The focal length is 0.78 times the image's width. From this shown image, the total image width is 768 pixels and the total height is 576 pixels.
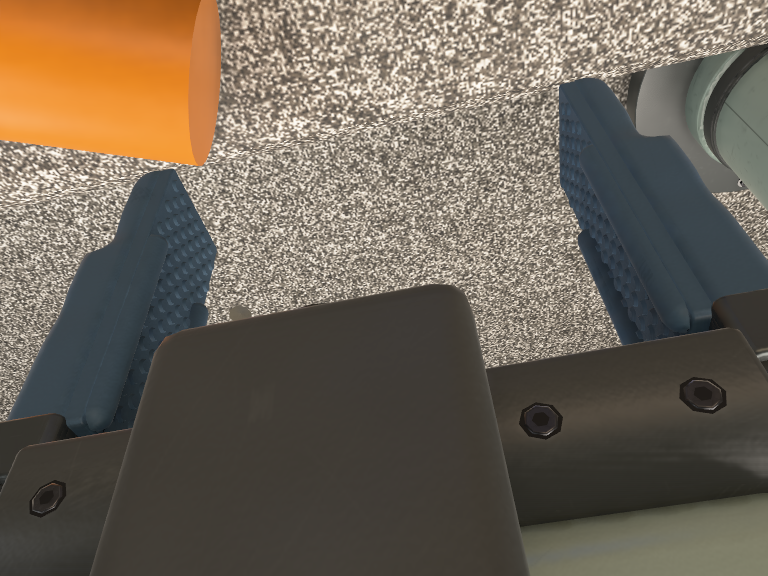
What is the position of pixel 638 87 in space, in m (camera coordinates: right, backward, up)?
(0.459, -1.088, 0.362)

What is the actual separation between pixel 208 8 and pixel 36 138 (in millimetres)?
83

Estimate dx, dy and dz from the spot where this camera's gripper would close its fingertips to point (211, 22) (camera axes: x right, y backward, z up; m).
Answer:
(-0.066, -0.086, 0.077)

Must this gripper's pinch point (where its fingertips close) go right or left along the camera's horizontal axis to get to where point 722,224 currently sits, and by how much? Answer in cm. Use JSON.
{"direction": "right", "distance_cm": 5.8}

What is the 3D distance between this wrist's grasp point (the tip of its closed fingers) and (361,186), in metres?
1.112

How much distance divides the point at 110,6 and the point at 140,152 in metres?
0.052

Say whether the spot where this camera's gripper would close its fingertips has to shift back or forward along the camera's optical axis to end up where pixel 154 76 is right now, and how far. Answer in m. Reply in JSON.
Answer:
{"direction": "forward", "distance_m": 0.056}

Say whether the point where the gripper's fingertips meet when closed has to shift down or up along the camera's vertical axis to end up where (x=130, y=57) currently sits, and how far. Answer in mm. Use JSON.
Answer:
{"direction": "up", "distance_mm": 51}

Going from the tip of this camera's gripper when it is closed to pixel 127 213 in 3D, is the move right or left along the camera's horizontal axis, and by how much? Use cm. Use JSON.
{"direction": "left", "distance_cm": 5.6}

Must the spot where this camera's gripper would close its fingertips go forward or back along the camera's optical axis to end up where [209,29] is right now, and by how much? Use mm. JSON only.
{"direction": "forward", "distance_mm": 84}

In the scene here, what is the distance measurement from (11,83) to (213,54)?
0.077m

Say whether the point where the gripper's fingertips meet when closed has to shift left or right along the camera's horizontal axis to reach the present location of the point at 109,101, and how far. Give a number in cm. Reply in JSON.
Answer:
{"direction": "left", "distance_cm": 9.5}

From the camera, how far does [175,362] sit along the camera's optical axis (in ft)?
0.184

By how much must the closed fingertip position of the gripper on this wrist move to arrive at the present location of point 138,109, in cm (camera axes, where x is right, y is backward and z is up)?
(-8.5, -6.1, 3.5)

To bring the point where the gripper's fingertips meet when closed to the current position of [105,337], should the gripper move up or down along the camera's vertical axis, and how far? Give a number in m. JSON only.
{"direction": "down", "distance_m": 0.038}

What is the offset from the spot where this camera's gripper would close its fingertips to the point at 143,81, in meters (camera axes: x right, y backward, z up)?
(-0.081, -0.056, 0.043)

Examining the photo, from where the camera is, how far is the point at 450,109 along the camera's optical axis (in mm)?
305

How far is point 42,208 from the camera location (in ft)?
4.095

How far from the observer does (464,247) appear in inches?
54.39

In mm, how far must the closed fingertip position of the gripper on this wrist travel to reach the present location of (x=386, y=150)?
1069
